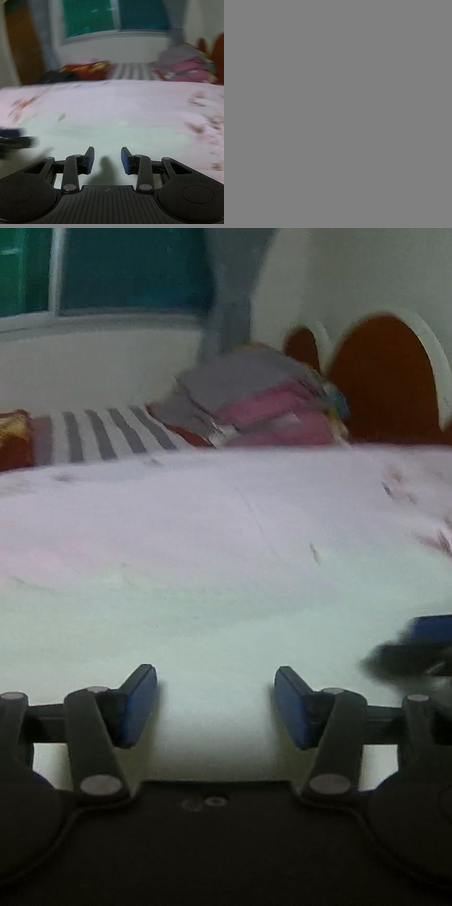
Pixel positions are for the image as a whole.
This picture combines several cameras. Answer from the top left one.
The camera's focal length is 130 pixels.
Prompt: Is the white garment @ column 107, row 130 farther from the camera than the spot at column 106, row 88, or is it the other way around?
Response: the spot at column 106, row 88

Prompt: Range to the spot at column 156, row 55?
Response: 161.2 cm

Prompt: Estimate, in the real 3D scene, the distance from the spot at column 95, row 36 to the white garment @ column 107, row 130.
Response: 178.2 cm

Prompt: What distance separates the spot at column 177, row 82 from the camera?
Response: 39.7 cm

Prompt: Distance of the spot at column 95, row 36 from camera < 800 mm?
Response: no

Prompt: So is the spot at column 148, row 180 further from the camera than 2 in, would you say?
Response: yes

